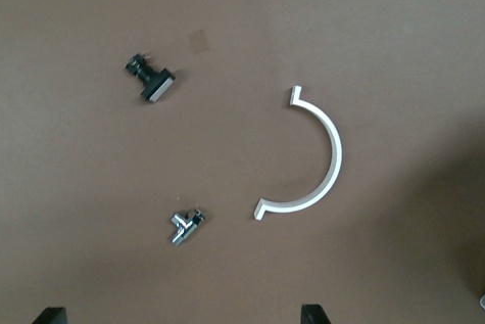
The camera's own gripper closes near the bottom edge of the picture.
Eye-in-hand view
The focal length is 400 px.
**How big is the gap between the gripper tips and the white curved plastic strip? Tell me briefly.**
About 16.3 inches from the white curved plastic strip.

